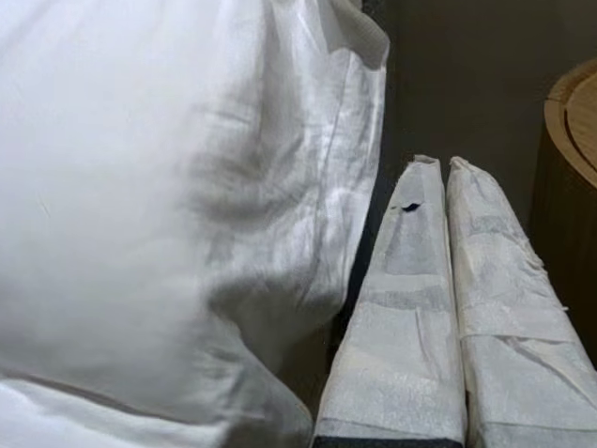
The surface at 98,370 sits 11.6 inches from the camera.
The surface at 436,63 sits 30.0 inches from the camera.
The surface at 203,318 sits 11.7 inches from the camera.
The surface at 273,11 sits 18.0 inches from the camera.
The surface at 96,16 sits 16.6 inches from the camera.
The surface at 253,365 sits 12.8 inches from the camera.
